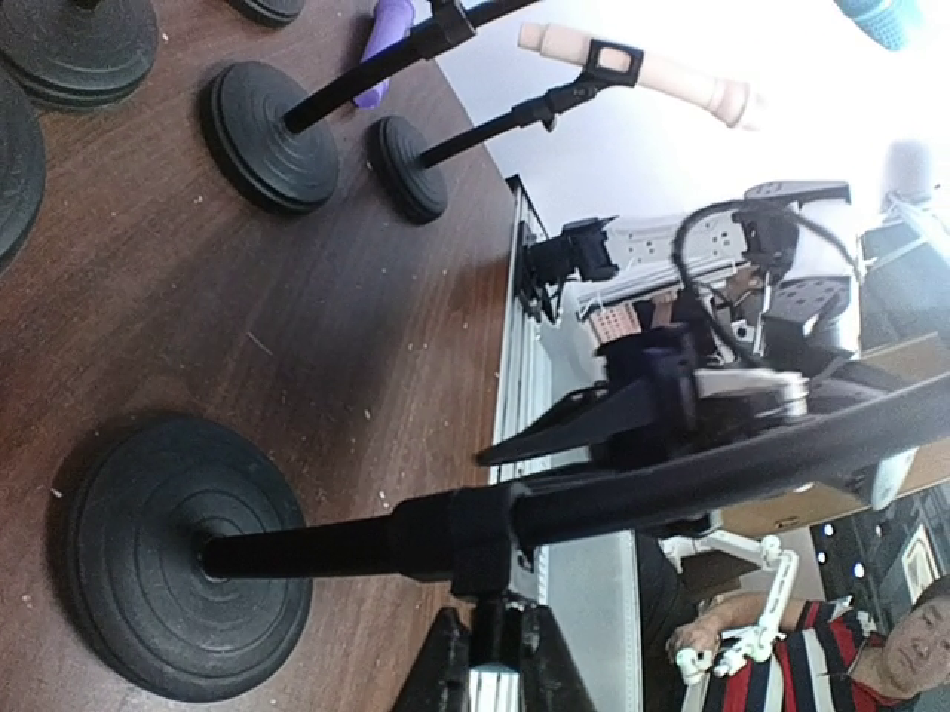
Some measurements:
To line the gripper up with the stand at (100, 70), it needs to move 17.6 cm left.
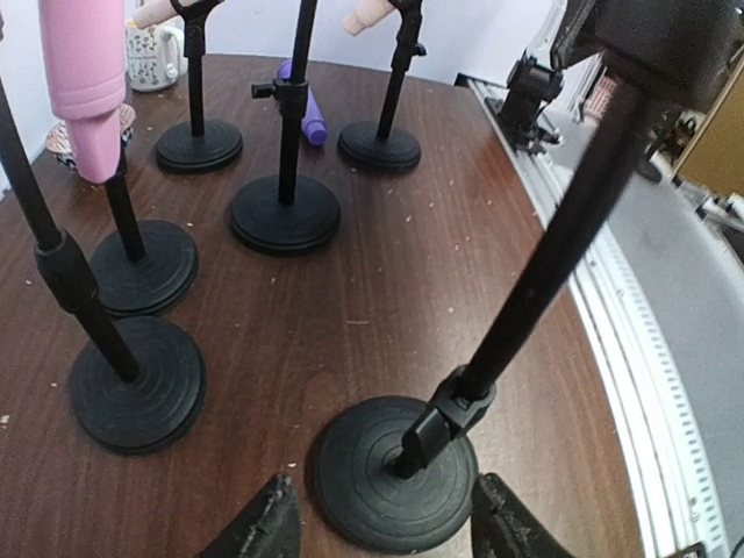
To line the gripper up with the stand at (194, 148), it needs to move 22.4 cm left.
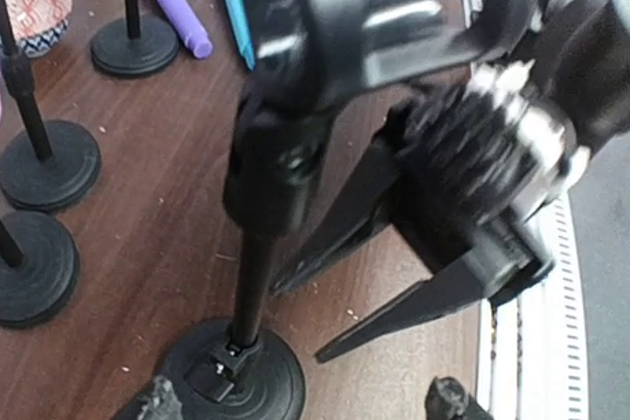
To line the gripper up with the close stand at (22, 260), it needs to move 23.5 cm left.
